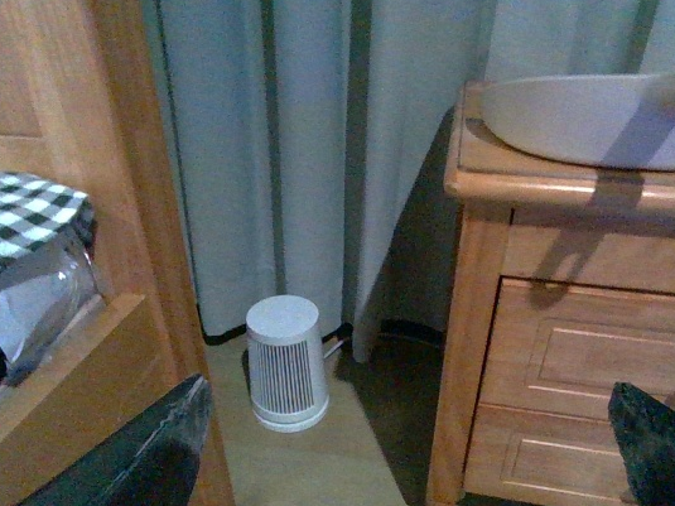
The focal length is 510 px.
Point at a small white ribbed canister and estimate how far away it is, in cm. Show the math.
Pixel: (288, 365)
Opposite edges: (277, 295), (294, 432)
Span in pixels = √((294 - 277)² + (432 - 295)²) = 138 px
Actual span ≈ 22.5 cm
Distance = focal length × actual span / span in pixels = 510 × 22.5 / 138 = 83.2 cm
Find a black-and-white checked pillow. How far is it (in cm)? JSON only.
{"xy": [18, 216], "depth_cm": 32.2}
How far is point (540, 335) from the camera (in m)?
0.46
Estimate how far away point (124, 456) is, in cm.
7.6
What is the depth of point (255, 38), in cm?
71.5
